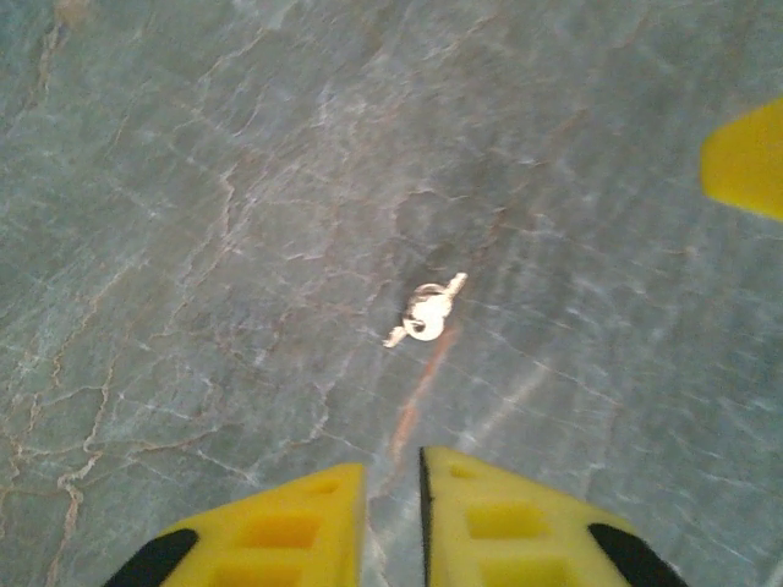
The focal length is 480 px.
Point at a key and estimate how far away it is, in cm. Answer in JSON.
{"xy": [423, 312], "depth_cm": 17.8}
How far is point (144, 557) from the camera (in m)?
0.059
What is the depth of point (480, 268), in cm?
18.7
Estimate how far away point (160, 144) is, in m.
0.157
